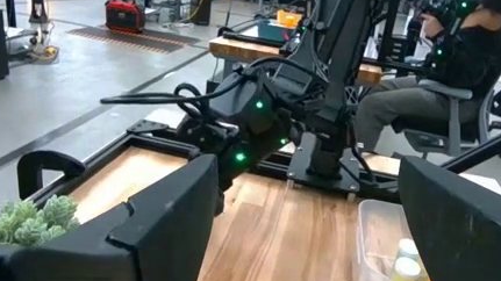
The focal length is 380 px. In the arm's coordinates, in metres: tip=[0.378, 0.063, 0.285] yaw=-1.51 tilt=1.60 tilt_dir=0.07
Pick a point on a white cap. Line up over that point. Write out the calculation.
White cap: pixel (407, 266)
Where the gripper would land: below the picture
Offset right in the picture ≈ 0.160 m
Offset up in the picture ≈ 0.242 m
Picture right, in the arm's axes = (cos(yaw), sin(yaw)) = (cos(-1.51), sin(-1.51)) = (0.061, -0.998)
Picture up, in the arm's axes = (-sin(yaw), cos(yaw)) = (0.998, 0.061)
Move = offset right × picture right + offset up × picture up = 0.160 × (0.061, -0.998) + 0.242 × (0.998, 0.061) = (0.251, -0.145) m
Goal = tip + move = (0.378, 0.063) + (0.251, -0.145) = (0.629, -0.082) m
Distance to move = √(0.251² + (-0.145)²) = 0.290 m
Lined up before moving (within 0.02 m)? 0.290 ≥ 0.02, so no
